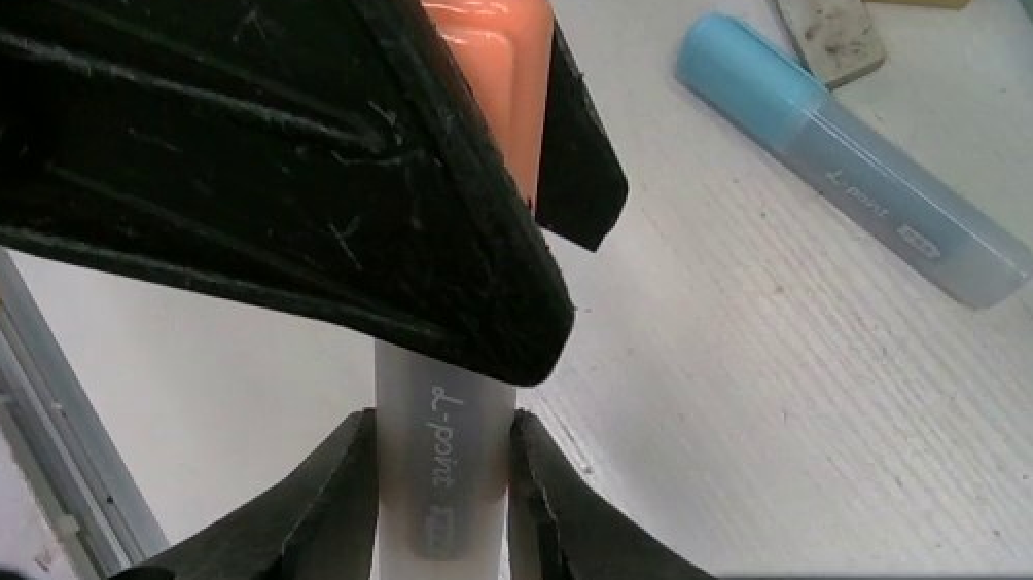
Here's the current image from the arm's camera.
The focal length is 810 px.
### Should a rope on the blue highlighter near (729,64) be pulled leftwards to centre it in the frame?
yes

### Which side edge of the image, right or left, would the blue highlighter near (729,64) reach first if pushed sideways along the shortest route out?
right

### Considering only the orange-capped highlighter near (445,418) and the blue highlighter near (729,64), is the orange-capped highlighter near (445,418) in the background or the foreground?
the foreground

